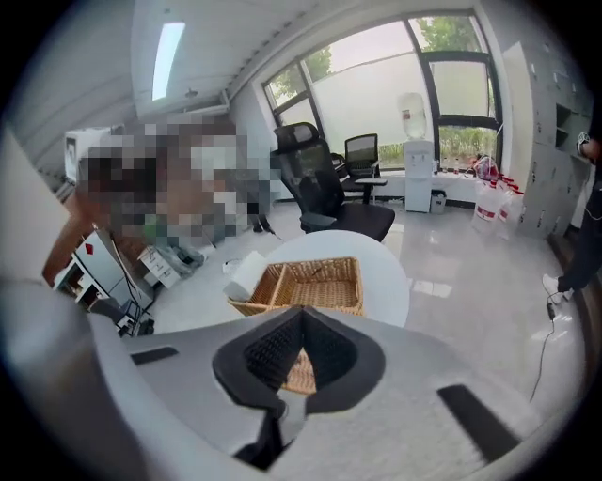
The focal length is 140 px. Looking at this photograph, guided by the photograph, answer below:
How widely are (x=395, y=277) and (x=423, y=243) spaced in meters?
1.305

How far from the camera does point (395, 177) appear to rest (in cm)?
169.3

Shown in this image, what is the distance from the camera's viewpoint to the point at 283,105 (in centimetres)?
218.4

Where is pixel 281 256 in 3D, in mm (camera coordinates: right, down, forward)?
(-89, 87, 568)

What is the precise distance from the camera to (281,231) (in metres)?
2.267

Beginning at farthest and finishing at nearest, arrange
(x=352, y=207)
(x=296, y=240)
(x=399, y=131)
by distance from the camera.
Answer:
(x=399, y=131)
(x=352, y=207)
(x=296, y=240)

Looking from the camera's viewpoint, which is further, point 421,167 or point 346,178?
point 346,178

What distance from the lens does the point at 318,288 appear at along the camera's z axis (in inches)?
15.32

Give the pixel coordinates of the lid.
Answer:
[301, 373]

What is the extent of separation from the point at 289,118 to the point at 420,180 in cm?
261.2

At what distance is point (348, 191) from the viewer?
65.45 inches

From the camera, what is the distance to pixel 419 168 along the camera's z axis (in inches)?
48.69

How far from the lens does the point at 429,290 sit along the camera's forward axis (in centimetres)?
84.1

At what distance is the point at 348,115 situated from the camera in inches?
70.66

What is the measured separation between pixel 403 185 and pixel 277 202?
291.2cm

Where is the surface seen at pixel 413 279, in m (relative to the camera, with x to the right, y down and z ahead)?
(0.909, 0.364, 0.972)

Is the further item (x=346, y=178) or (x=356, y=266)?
(x=346, y=178)

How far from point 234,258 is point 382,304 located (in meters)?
2.152
